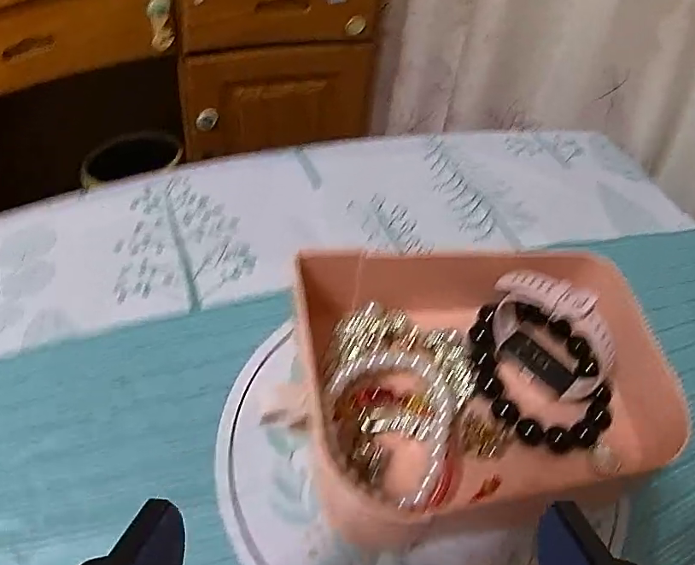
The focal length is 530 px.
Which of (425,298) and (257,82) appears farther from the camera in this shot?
(257,82)

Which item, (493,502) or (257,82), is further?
(257,82)

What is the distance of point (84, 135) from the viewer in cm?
107.7

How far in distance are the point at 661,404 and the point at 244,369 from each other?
211mm

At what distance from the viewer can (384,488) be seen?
0.21 meters

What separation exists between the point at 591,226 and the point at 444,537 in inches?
10.64

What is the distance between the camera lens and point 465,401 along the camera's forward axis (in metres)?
0.24

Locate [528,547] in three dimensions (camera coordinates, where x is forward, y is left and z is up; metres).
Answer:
(0.202, -0.081, -0.115)

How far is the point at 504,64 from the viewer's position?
61.5cm

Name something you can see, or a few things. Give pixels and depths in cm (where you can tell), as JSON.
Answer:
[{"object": "wooden desk", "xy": [84, 45], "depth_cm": 70.5}, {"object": "black bead bracelet", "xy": [534, 430]}, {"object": "pink watch", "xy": [562, 302], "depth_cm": 23.0}, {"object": "round white plate", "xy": [271, 543], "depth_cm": 19.7}, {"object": "pink tray", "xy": [633, 388], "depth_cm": 24.8}]

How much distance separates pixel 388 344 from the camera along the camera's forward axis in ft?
0.86

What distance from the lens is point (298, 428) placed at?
23.6 centimetres

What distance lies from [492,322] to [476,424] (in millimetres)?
62

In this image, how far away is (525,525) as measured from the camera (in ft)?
0.69

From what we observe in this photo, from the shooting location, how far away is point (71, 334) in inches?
10.24

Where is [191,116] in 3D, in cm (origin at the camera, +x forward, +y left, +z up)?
(87.3, 27.1, 29.9)

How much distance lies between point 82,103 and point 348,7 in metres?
0.53

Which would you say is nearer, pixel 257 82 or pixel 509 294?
pixel 509 294
